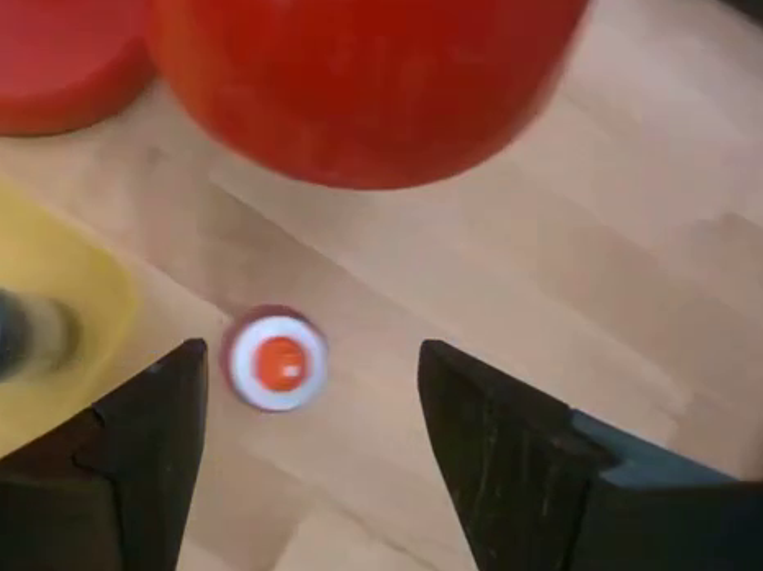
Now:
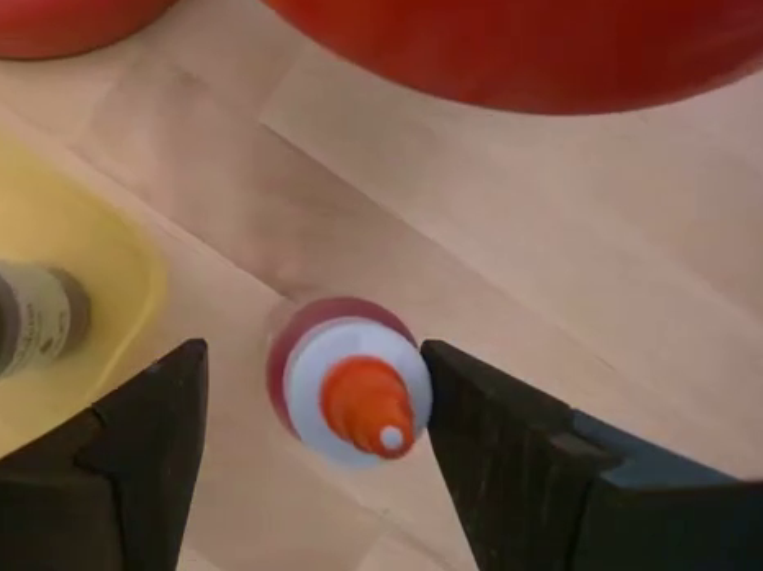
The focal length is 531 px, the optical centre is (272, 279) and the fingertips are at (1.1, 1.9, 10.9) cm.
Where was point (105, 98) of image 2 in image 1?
[90, 166]
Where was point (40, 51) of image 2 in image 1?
[34, 130]
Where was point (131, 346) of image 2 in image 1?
[114, 354]
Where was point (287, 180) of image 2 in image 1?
[233, 227]
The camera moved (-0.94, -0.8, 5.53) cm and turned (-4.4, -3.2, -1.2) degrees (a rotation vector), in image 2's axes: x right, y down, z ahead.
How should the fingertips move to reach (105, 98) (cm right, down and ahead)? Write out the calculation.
Match in image 1: (90, 166)
Lens distortion: small
Corrected for the turn = (90, 166) rotated by (4.4, 3.2, 1.2) degrees = (122, 121)
Parallax in y = 121 - 98 = 23 px
Pixels from centre = 121 - 279 = -158 px
Depth = (focal length · move down - pixels from centre · move ahead) / parallax = (531 · (-0.8) - (-158) · 5.53) / 23 = (-424.8 - (-873.74)) / 23 = 448.94 / 23 = 19.5 cm
Right of the camera = (x - centre x) · depth / focal length = (105 - 272) · 19.5 / 531 = -6.1 cm
Down from the camera = (y - centre y) · depth / focal length = (98 - 279) · 19.5 / 531 = -6.6 cm
From the fingertips = (right, down, depth) - fingertips = (-6.1, -6.6, 19.5) - (1.1, 1.9, 10.9) = (-7.2, -8.5, 8.6) cm
Between the fingers? no
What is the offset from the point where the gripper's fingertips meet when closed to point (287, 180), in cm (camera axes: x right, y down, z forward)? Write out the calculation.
Match in image 1: (233, 227)
Lens distortion: small
Corrected for the turn = (233, 227) rotated by (4.4, 3.2, 1.2) degrees = (264, 185)
Parallax in x = 264 - 287 = -23 px
Pixels from centre = 264 - 272 = -8 px
Depth = (focal length · move right - pixels from centre · move ahead) / parallax = (531 · (-0.94) - (-8) · 5.53) / (-23) = (-499.14 - (-44.24)) / (-23) = -454.9 / (-23) = 19.8 cm
Right of the camera = (x - centre x) · depth / focal length = (287 - 272) · 19.8 / 531 = 0.6 cm
Down from the camera = (y - centre y) · depth / focal length = (180 - 279) · 19.8 / 531 = -3.7 cm
From the fingertips = (right, down, depth) - fingertips = (0.6, -3.7, 19.8) - (1.1, 1.9, 10.9) = (-0.5, -5.6, 8.9) cm
Between the fingers? no
